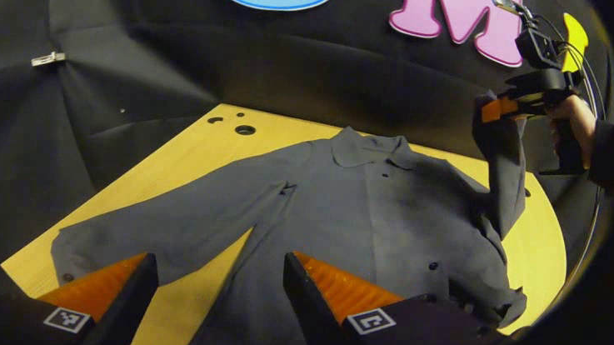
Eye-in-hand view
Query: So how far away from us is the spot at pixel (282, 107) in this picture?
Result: 72.2 cm
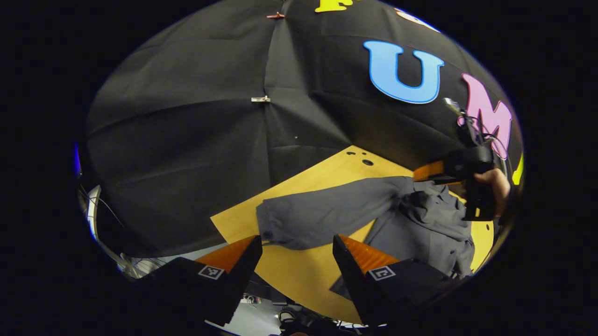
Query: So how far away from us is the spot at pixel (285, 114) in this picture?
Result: 70.2 cm
